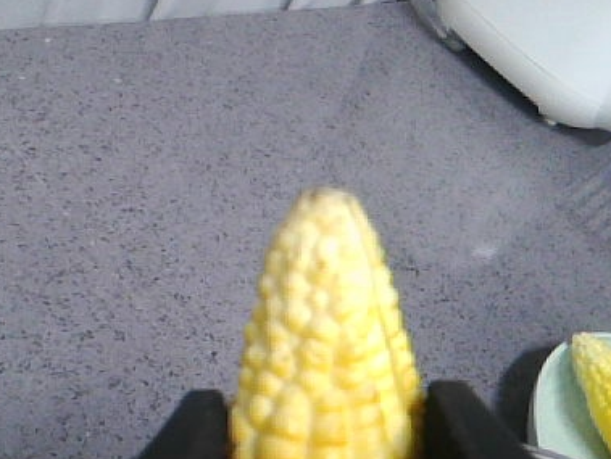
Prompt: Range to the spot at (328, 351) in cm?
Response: 10.5 centimetres

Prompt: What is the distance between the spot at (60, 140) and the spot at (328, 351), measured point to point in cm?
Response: 30.0 centimetres

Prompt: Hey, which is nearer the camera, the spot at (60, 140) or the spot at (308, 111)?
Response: the spot at (60, 140)

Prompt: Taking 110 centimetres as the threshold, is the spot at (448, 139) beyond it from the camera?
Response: no

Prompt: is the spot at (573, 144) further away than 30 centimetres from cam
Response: yes

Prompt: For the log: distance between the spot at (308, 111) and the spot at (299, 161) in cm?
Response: 5.4 centimetres

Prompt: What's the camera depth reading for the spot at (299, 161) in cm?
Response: 45.3 centimetres

